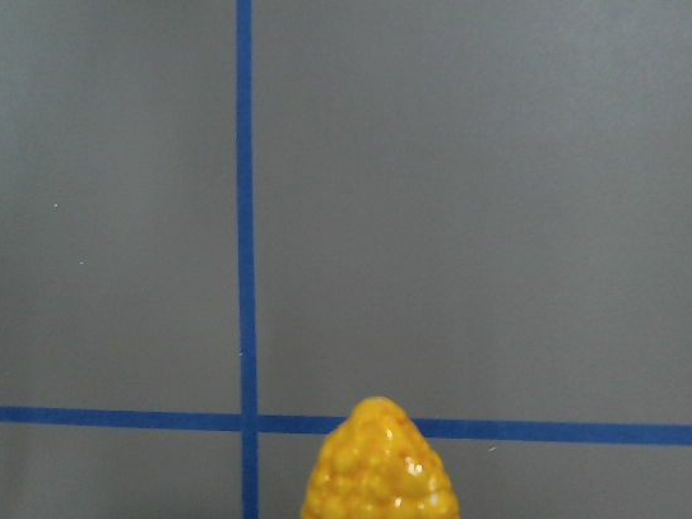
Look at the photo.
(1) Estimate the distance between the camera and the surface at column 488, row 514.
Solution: 30.6 centimeters
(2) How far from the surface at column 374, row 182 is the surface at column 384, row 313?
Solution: 7.4 centimeters
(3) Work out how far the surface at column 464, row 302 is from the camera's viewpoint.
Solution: 32.0 centimeters
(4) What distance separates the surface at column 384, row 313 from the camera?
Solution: 32.8 centimeters
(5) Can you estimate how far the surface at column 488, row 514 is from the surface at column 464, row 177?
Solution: 17.8 centimeters
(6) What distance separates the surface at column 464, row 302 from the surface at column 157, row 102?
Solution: 22.8 centimeters
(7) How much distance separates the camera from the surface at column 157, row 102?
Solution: 37.1 centimeters
